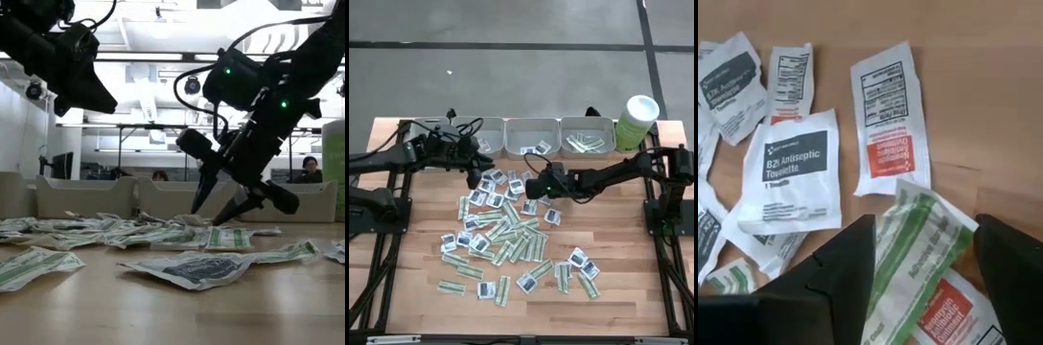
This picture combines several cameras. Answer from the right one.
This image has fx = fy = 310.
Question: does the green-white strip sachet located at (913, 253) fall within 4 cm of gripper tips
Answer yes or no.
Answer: yes

